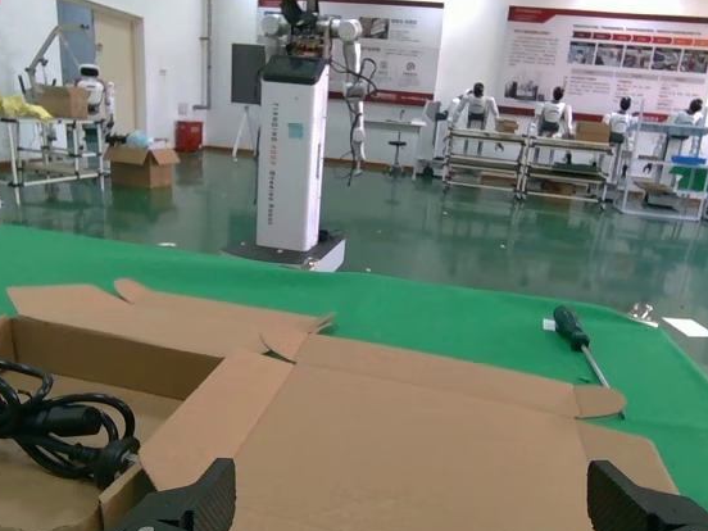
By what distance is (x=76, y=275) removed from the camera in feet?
2.491

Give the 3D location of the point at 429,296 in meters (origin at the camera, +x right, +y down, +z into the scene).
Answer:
(0.116, 0.049, 0.774)

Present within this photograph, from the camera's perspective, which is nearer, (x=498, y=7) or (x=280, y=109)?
(x=280, y=109)

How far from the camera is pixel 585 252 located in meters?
4.006

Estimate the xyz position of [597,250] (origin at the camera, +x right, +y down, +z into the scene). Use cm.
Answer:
(200.9, -12.2, 406.4)

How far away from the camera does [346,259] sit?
3.456 metres

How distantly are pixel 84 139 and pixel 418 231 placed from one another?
3424 mm

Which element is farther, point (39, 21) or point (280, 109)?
point (39, 21)

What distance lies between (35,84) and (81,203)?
1.370 meters

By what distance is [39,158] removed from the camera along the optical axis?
4841mm

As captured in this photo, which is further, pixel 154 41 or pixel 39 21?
pixel 154 41

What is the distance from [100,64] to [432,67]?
3832mm

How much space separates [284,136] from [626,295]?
234.3cm

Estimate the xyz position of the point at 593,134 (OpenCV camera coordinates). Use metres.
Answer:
(2.702, -1.486, 5.542)

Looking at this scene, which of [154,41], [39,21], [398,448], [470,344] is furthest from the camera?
[154,41]

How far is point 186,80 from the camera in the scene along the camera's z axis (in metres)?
6.678

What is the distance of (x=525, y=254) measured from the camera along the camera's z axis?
3.844m

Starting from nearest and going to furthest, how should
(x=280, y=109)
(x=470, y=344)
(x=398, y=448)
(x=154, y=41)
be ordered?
(x=398, y=448), (x=470, y=344), (x=280, y=109), (x=154, y=41)

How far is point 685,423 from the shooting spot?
19.21 inches

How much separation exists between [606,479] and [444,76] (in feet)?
21.641

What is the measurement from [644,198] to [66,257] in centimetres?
612.9

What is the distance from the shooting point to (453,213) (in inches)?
194.51

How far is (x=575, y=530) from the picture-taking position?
30.4 cm
